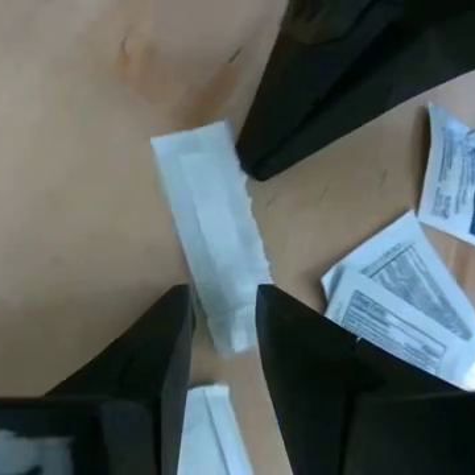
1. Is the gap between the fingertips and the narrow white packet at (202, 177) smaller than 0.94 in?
No
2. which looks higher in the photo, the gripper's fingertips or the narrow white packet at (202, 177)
The narrow white packet at (202, 177)
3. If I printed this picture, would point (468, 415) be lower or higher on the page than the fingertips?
Lower
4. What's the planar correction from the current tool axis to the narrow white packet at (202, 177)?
Left by 0.3 in / up by 1.1 in
